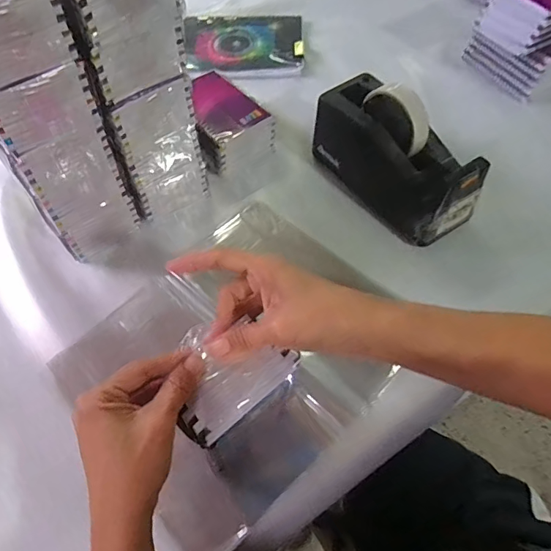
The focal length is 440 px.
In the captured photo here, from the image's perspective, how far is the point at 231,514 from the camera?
382 millimetres

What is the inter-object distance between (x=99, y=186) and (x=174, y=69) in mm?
143

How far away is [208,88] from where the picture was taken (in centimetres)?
59.2

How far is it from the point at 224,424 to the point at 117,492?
7.9 cm

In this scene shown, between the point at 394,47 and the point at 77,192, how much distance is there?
583 mm

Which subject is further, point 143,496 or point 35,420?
point 35,420

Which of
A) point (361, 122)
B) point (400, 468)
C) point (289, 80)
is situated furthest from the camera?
point (289, 80)

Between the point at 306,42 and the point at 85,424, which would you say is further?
the point at 306,42

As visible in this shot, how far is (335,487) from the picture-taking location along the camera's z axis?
398 millimetres

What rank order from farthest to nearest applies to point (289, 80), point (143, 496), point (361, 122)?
point (289, 80), point (361, 122), point (143, 496)

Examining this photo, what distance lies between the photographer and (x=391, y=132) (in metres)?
0.517

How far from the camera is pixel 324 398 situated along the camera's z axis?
43.2 centimetres

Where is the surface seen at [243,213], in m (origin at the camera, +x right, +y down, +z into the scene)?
(-0.044, -0.078, 0.558)

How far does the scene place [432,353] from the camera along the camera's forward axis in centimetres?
32.1

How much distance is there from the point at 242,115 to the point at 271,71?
177 millimetres

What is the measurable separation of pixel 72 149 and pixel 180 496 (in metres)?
0.338

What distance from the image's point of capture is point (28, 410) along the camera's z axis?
40.6 cm

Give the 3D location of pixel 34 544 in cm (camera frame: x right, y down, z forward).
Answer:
(-21.1, 23.5, 34.8)

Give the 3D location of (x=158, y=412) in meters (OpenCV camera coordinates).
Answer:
(-0.075, 0.087, 0.268)

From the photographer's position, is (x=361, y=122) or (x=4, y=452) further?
(x=361, y=122)

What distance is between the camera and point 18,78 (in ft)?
1.088

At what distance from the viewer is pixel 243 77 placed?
2.265 feet

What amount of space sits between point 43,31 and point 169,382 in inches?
11.14
